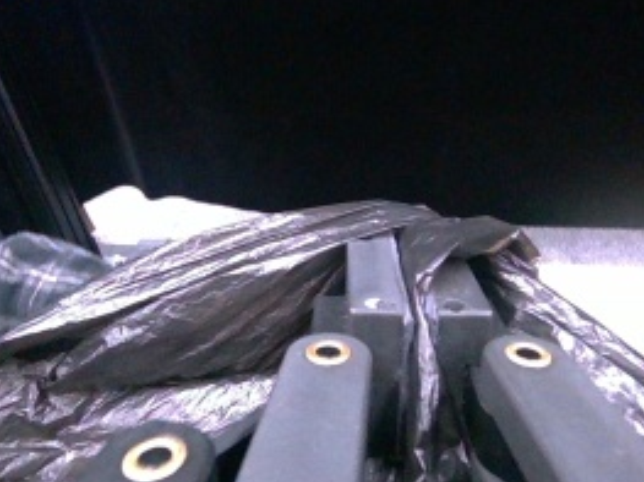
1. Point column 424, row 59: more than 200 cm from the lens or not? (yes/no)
no
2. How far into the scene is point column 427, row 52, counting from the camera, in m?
around 1.045 m
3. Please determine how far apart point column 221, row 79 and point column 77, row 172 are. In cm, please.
around 47.5 cm
